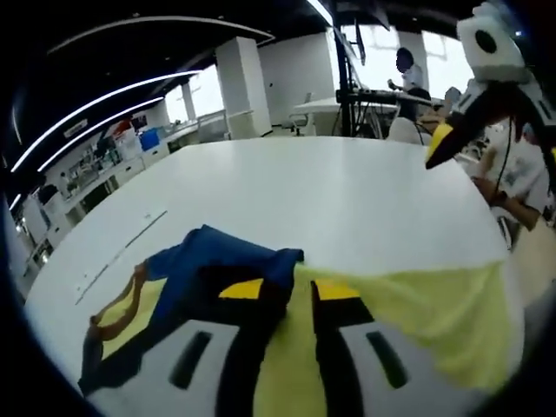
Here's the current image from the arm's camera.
The white table at (330, 190) from the garment at (205, 248), distance? No need to be exact. 20 centimetres
please estimate depth for the yellow template at (417, 308)
No need to be exact. 10 centimetres
Of the garment at (205, 248) and the white pillar at (236, 82), which sits deeper in the scene? the white pillar
Distance of the yellow template at (417, 308) relative to the white pillar at (236, 82)? No need to be exact. 456 centimetres
What's the depth of the white table at (330, 190) in this frame? No need to be exact. 28 centimetres
Which is further off, point (221, 61) or point (422, 234)? point (221, 61)
If I'm looking through this camera, how far away is point (340, 188)? No need to be exact. 28 centimetres
